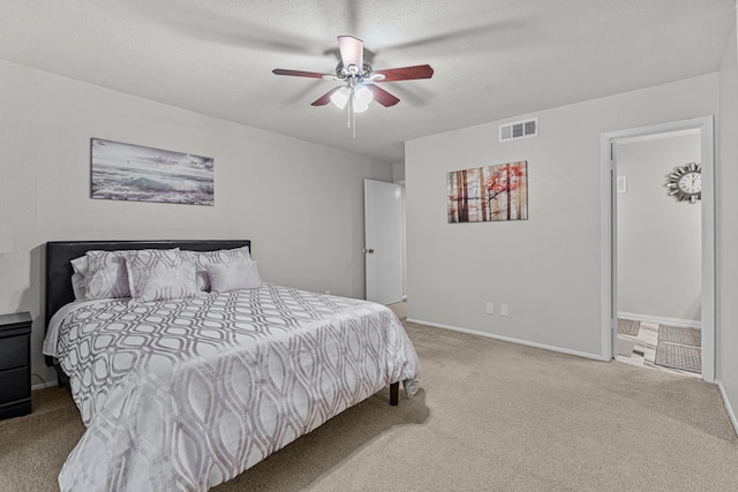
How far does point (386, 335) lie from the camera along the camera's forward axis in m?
2.41

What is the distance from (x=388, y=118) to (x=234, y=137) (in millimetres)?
1691

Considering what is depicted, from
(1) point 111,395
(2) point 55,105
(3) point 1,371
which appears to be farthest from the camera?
(2) point 55,105

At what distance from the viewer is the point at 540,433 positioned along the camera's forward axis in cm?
214

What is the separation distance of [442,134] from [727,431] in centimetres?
361

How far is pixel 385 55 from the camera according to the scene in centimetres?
254

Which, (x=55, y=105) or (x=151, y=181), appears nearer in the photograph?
(x=55, y=105)

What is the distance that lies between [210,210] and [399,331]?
2.47 meters

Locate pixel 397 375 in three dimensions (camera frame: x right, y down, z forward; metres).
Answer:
(0.19, 0.85, 2.40)

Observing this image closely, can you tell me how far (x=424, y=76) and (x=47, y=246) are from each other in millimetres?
3021

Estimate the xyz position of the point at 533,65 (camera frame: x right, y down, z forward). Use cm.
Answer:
(122, -134, 270)

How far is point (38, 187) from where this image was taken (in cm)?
279

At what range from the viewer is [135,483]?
1271 mm

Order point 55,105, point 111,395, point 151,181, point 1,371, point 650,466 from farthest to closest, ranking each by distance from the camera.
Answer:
point 151,181
point 55,105
point 1,371
point 650,466
point 111,395

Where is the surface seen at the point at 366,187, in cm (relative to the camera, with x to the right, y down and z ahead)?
(-4, -89, 552)

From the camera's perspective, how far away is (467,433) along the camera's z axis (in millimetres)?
2135

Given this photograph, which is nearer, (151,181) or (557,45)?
(557,45)

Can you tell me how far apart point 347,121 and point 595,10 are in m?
2.43

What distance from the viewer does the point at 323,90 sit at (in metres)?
3.12

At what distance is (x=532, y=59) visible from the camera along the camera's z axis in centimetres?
261

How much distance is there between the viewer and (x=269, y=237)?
14.3 ft

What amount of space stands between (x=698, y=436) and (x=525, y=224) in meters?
2.23
